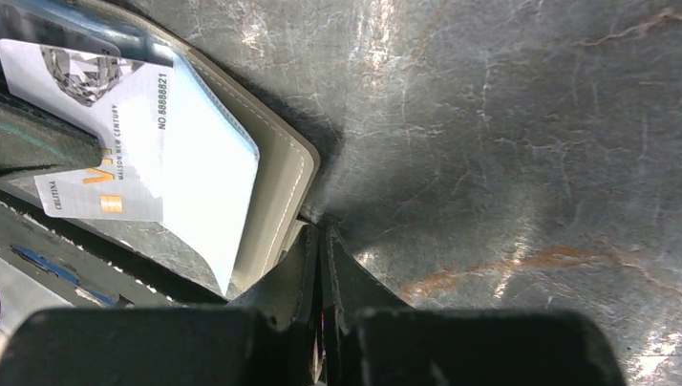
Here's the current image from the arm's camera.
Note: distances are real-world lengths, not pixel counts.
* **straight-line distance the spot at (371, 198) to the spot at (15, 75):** 0.12 m
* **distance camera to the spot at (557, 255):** 0.11 m
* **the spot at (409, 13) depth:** 0.09 m
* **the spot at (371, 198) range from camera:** 0.13 m
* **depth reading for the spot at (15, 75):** 0.13 m
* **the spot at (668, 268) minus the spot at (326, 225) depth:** -0.04 m
